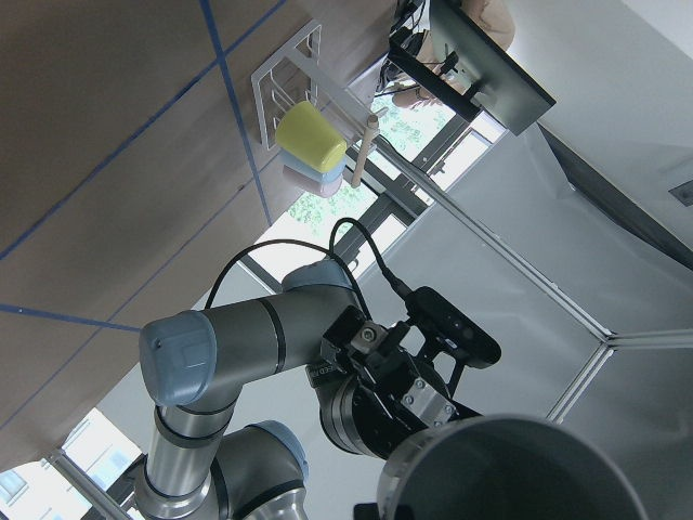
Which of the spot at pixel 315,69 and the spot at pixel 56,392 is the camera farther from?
the spot at pixel 56,392
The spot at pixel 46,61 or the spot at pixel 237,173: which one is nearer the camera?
the spot at pixel 46,61
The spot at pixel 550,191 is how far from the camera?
around 298.5 centimetres
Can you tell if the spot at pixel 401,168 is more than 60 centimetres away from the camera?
yes
